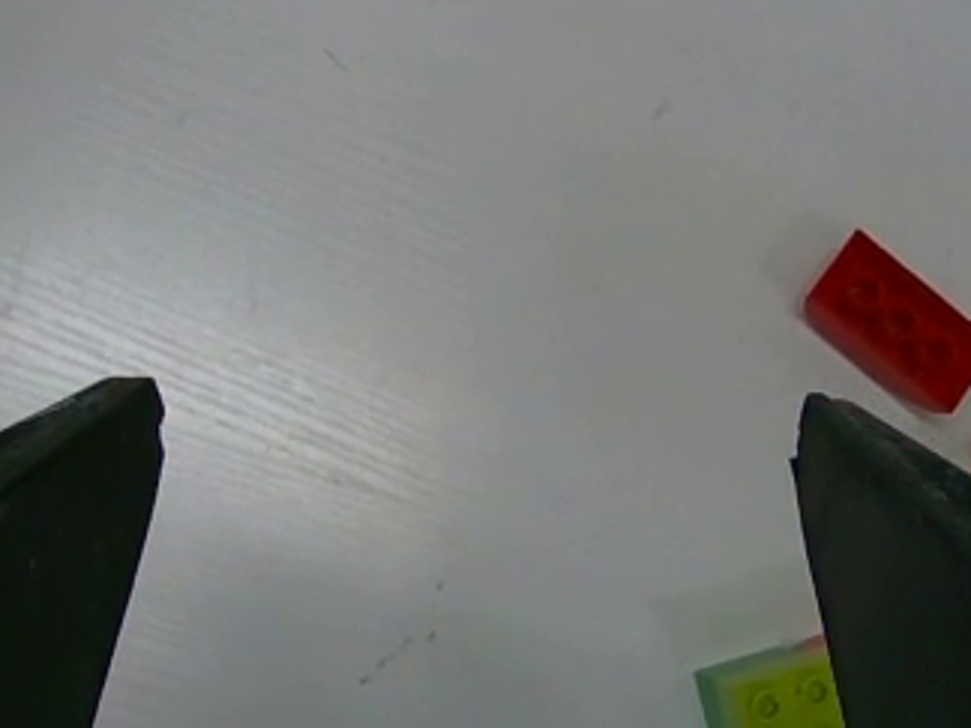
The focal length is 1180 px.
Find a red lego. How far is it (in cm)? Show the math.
Pixel: (867, 304)
Opposite edges: (829, 272), (965, 385)
Apparent size = √((965 − 829)² + (385 − 272)²) = 177 px
Physical size ≈ 6.0 cm
Depth = focal length × physical size / apparent size = 1180 × 6.0 / 177 = 40.0 cm
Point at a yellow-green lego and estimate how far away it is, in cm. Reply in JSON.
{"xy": [774, 720], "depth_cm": 34.7}
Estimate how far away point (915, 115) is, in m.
0.438
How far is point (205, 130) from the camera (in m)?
0.394
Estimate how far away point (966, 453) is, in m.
0.415
